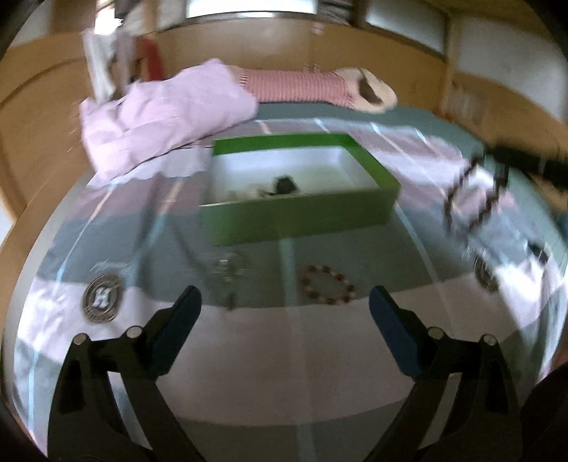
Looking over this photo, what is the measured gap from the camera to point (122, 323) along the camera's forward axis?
193 millimetres

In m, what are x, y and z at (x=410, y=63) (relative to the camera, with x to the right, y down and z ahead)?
(0.843, -1.105, 0.945)

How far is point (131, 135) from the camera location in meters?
0.398

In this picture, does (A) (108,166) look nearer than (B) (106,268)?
No

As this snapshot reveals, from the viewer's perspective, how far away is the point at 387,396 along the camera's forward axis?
0.154 meters

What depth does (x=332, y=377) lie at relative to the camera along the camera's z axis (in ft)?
0.575

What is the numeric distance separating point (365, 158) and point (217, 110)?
433mm

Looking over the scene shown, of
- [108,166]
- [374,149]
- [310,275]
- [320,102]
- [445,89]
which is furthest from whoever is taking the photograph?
[445,89]

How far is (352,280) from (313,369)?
0.389ft

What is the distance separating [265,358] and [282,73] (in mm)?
1079

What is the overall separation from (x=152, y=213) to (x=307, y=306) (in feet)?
0.949

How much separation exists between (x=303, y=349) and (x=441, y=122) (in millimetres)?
1472

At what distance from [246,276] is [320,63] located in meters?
1.239

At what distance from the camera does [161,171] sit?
0.425 m

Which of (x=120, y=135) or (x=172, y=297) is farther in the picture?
(x=120, y=135)

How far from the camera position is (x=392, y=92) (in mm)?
892

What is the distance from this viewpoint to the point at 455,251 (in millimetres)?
286

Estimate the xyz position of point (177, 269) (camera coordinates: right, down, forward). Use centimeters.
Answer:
(-13.6, 5.0, 25.6)

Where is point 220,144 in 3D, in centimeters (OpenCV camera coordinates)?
(-12.1, -16.3, 38.0)

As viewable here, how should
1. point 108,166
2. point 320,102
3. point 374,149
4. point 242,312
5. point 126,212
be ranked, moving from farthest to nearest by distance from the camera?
point 320,102 > point 374,149 > point 108,166 > point 126,212 > point 242,312

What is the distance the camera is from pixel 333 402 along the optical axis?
156 millimetres

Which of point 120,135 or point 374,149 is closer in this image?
point 120,135

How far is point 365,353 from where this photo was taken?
19.2 cm
